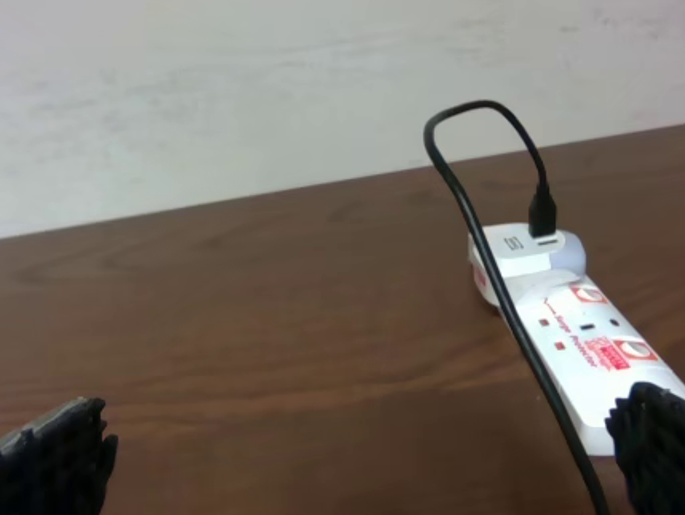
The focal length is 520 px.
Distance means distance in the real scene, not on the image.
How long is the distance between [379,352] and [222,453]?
119 mm

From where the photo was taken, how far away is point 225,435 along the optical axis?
31.6 cm

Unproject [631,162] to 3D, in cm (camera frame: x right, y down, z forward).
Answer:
(30.9, -10.1, 54.7)

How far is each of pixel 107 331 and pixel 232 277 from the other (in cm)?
11.2

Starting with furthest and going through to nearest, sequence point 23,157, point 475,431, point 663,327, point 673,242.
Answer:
point 23,157
point 673,242
point 663,327
point 475,431

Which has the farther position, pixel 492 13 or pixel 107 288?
pixel 492 13

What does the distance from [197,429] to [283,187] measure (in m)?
0.358

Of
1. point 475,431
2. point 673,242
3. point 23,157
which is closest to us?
point 475,431

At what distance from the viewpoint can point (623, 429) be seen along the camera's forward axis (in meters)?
0.089

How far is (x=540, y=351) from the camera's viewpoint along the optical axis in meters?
0.308

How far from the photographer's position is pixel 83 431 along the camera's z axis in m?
0.092

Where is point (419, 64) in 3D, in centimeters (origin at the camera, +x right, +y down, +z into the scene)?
(8.4, -21.1, 56.5)

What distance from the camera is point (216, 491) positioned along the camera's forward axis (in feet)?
0.932

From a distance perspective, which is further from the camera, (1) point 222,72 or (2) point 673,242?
(1) point 222,72

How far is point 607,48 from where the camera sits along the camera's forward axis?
56.9 centimetres

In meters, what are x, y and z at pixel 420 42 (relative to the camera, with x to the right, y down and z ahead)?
(0.084, -0.231, 0.553)

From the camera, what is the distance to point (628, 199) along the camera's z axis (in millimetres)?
483

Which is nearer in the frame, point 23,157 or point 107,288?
point 107,288

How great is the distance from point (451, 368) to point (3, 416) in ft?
1.018

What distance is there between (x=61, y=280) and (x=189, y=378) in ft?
0.786

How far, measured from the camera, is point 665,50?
0.575 m

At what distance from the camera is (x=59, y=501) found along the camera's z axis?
0.085 metres

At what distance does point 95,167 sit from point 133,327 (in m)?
0.257
